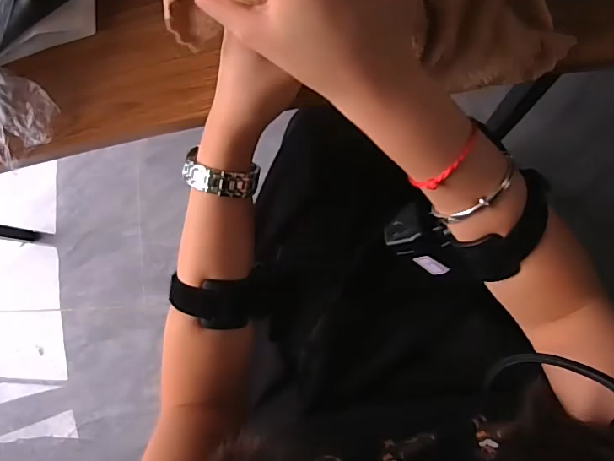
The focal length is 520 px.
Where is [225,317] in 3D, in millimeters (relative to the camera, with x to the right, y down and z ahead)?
(-56, 60, 353)

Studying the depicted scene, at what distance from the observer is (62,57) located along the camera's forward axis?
1.286ft

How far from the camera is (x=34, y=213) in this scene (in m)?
1.190

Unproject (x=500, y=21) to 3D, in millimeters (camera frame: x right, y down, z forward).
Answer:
(130, -140, 311)

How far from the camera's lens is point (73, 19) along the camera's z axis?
0.372 m

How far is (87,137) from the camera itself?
38.5 cm

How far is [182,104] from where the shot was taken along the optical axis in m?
0.372

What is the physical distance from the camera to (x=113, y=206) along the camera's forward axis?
124.5cm

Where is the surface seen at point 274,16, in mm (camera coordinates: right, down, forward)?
(-15, -100, 230)

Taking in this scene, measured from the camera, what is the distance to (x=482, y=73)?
34.1cm

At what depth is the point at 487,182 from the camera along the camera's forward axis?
283mm

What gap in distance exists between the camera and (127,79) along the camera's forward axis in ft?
1.263
